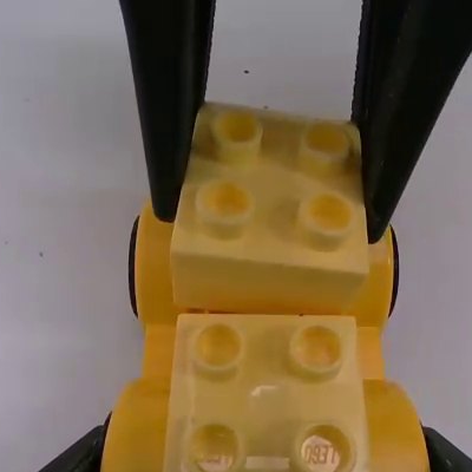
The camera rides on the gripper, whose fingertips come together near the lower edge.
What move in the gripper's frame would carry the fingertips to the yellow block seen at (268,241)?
2mm to the right, 45mm up, 5mm forward
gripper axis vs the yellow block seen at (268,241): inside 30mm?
no
